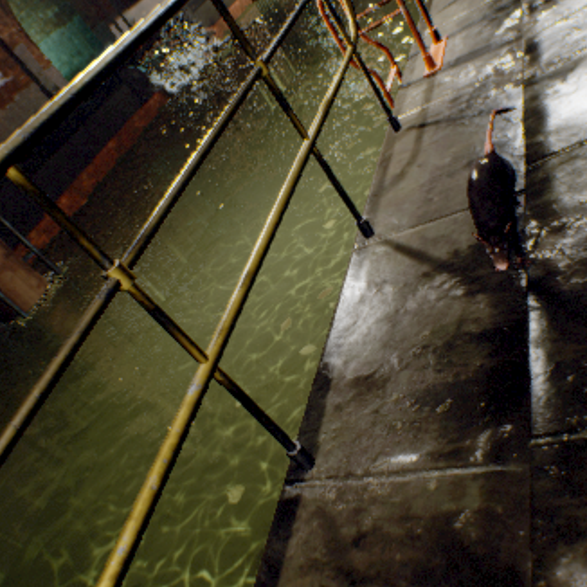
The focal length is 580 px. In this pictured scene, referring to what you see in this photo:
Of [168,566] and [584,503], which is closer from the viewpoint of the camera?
[584,503]

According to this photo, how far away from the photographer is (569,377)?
1.48 meters

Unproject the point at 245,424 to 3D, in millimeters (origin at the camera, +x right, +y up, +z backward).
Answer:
(-922, -2568, -11211)

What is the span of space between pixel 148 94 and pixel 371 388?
16.0 metres

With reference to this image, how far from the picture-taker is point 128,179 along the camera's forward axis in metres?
15.0

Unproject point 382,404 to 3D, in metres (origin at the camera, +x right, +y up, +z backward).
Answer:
(0.31, -0.38, -1.95)

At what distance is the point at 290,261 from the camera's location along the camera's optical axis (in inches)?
580

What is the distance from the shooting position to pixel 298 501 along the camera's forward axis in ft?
6.11

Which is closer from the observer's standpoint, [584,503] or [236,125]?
[584,503]

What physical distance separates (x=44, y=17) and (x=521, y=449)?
23.1m

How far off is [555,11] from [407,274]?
184 centimetres

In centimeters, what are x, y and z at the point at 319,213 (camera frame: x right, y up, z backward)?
(73, 218, -1593)

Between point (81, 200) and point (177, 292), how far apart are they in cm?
326

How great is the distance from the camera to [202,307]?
14.7 m

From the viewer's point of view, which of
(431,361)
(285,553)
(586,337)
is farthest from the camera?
(431,361)

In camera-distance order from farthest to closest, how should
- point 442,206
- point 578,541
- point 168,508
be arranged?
point 168,508, point 442,206, point 578,541

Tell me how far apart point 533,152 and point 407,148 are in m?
1.01

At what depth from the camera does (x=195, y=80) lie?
1737 cm

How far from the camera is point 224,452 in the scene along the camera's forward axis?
35.7ft

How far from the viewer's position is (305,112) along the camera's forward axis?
70.2ft

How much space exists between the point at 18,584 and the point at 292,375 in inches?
242

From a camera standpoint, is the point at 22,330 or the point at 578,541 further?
the point at 22,330

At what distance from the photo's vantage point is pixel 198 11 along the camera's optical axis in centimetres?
1938
